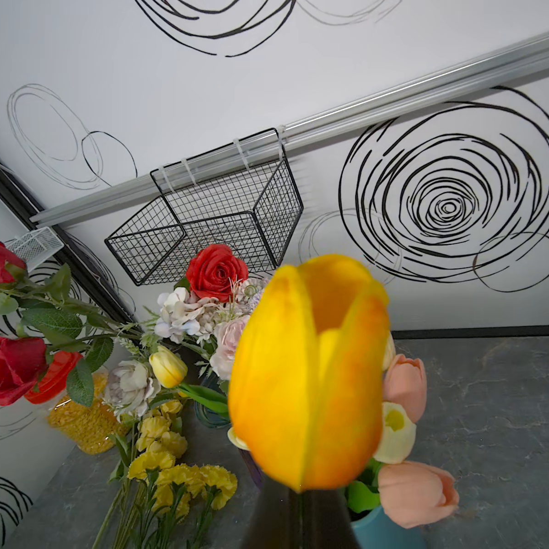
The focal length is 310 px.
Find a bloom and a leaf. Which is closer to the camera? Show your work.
Bloom: pixel (416, 488), depth ~ 18.5 cm
Leaf: pixel (102, 346), depth ~ 40.6 cm
Depths: 18.5 < 40.6
Answer: bloom
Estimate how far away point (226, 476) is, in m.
0.502
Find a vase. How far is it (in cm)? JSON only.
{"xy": [377, 527], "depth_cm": 25.4}
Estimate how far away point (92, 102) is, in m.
0.542
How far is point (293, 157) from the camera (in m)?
0.508
